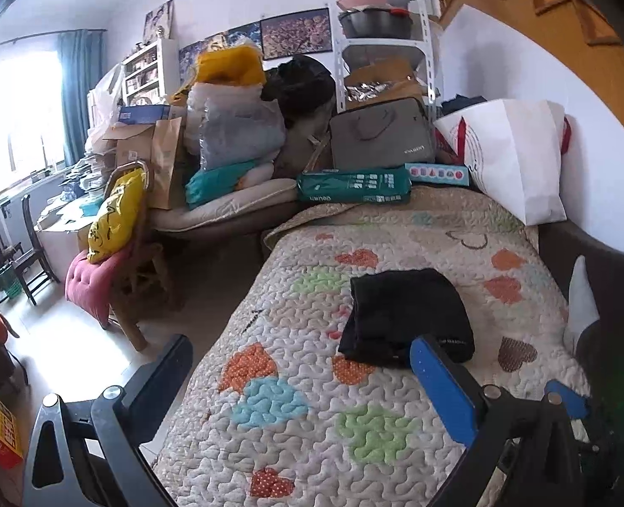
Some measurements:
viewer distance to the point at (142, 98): 83 in
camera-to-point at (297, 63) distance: 45 in
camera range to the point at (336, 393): 12 in
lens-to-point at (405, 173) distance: 28 in
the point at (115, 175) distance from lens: 32 in
